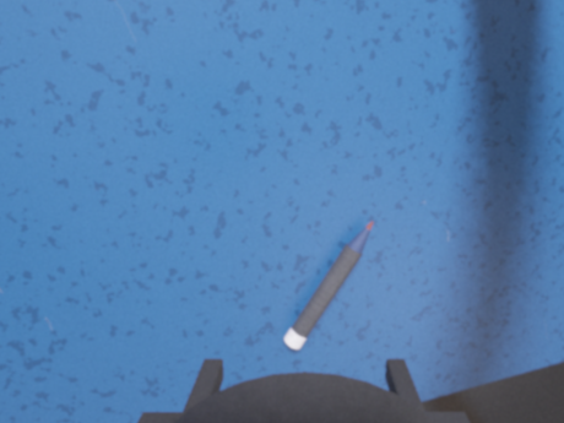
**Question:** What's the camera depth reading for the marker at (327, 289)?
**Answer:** I'd estimate 42.1 cm.

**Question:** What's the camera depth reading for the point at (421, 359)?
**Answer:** I'd estimate 49.2 cm.

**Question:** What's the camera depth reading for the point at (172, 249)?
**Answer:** I'd estimate 40.2 cm.

